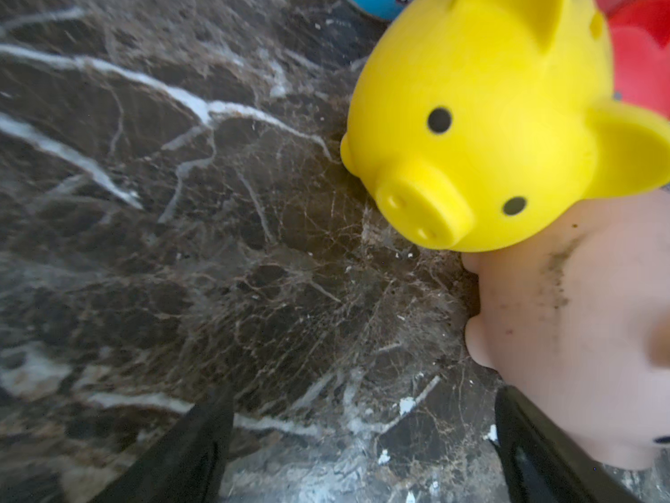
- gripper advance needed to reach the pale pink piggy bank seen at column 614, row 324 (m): 0.02
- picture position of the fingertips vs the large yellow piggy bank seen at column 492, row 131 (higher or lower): lower
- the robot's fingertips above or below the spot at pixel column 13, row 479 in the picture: above
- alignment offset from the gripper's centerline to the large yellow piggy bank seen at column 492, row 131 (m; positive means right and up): 0.04, 0.07
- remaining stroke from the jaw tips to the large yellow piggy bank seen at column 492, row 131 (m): 0.03
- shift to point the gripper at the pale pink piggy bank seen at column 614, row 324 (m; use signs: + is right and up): 0.09, 0.01
